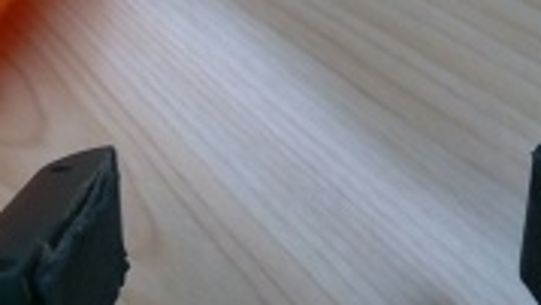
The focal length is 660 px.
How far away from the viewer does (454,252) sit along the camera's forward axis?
0.13 meters

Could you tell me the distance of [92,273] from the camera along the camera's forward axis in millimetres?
79

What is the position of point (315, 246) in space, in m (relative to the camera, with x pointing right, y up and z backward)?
(0.009, -0.018, -0.128)

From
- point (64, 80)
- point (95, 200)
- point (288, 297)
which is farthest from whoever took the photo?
point (64, 80)

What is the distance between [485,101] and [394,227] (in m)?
0.04

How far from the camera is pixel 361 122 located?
141 mm

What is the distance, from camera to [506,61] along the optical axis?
0.15m

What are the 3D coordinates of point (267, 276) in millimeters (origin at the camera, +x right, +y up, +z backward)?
(-1, -24, -125)

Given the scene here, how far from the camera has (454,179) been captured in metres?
0.13

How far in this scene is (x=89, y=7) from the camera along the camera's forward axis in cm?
15.8

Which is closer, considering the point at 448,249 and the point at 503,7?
the point at 448,249

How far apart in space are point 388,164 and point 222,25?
0.05 m

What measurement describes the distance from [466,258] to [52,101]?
0.09m

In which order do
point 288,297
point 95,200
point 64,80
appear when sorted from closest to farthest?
point 95,200, point 288,297, point 64,80

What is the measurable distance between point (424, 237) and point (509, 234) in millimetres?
16

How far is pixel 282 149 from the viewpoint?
13.8 centimetres

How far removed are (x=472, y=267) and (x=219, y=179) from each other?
2.07 inches

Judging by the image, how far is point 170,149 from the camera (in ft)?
0.46

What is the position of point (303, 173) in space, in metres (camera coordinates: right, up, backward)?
(0.007, -0.004, -0.135)

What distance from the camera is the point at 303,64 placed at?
149 millimetres

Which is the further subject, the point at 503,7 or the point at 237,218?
the point at 503,7

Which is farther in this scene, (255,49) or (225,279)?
(255,49)
